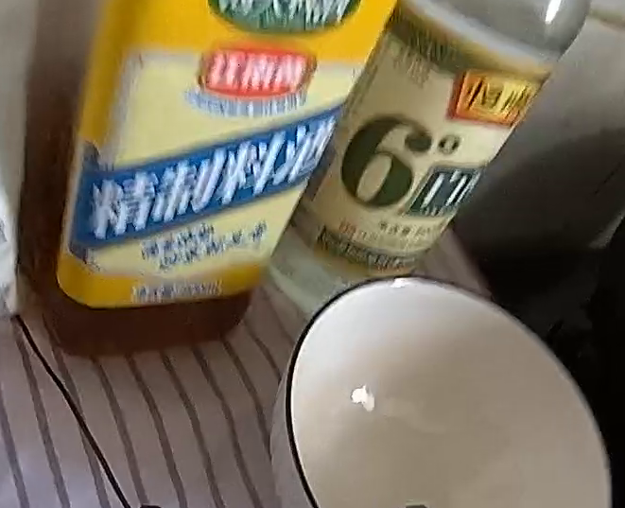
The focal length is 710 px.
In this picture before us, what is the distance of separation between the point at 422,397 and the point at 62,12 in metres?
0.15

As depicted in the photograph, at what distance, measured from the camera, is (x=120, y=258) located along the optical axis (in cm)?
19.1

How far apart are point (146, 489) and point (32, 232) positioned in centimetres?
9.3

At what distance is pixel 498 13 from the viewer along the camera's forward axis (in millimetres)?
194

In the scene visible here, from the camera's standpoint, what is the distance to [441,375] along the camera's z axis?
18.9 cm

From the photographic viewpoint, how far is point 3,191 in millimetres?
207

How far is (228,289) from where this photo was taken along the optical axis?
219 mm

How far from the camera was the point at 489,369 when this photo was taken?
190 millimetres

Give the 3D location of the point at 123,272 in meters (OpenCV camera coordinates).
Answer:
(-0.053, 0.005, 0.194)

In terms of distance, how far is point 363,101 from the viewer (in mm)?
222

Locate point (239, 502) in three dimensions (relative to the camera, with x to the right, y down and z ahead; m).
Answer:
(-0.022, 0.075, 0.204)

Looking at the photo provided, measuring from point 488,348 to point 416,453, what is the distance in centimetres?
3.5

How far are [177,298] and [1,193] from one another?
0.216 ft

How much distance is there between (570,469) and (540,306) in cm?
20.1

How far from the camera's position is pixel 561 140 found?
41.3cm

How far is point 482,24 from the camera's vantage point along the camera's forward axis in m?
0.20

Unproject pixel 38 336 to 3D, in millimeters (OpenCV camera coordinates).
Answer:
(-88, 25, 214)
